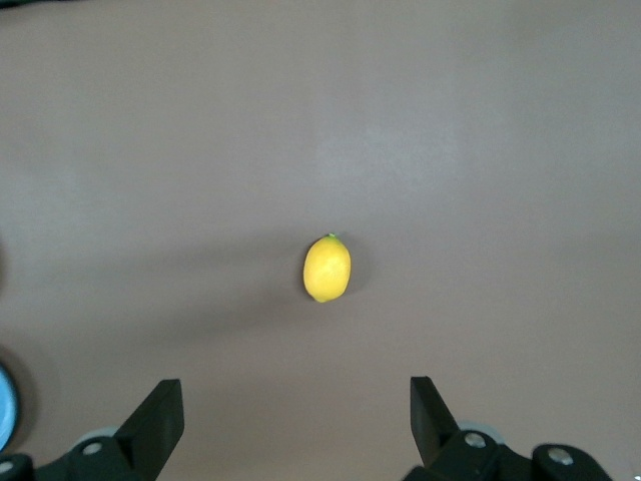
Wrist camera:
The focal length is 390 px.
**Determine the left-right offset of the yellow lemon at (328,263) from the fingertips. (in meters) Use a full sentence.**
Relative to the jaws, the side-to-side position of the yellow lemon at (328,263) is 0.020 meters to the right.

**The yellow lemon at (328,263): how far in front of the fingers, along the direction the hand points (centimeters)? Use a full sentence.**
Depth-wise, along the approach, the yellow lemon at (328,263) lies in front of the fingers by 33.7 centimeters.

